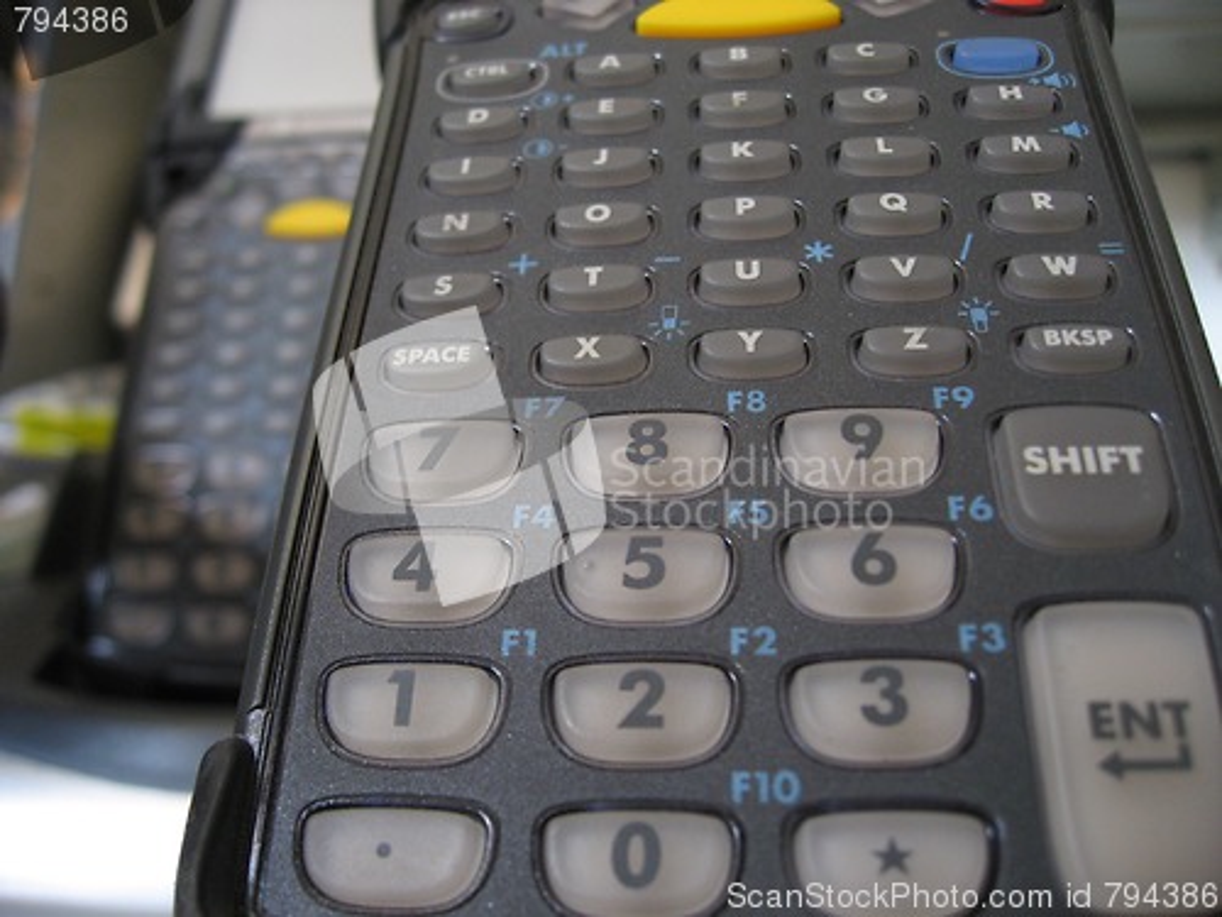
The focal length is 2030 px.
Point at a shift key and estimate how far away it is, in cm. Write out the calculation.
Location: (1083, 478)
Opposite edges: (993, 456), (1171, 500)
Span in pixels = √((1171 - 993)² + (500 - 456)²) = 183 px
Actual span ≈ 1.5 cm
Depth = focal length × actual span / span in pixels = 2030 × 1.5 / 183 = 16.6 cm
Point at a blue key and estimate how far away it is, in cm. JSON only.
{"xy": [995, 57], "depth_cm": 19.2}
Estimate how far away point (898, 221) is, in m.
0.179
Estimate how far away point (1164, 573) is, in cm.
15.6
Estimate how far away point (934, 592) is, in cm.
15.8
